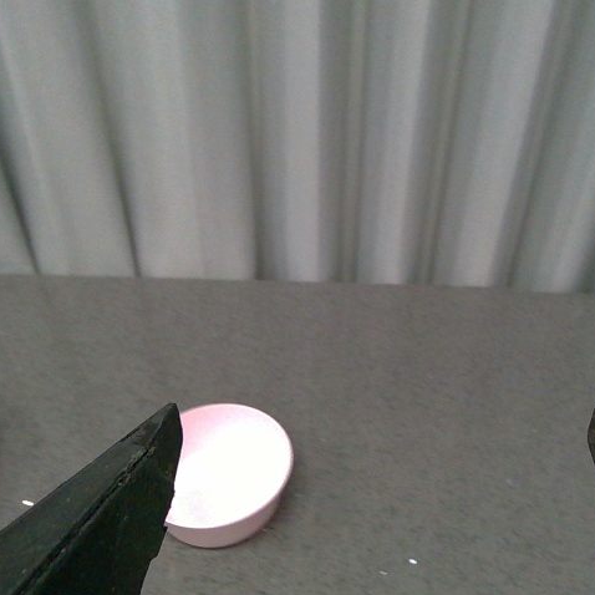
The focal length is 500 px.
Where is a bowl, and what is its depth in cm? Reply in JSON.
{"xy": [229, 473], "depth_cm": 42.8}
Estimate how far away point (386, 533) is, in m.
0.39
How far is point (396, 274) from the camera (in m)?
0.74
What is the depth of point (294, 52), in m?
0.57
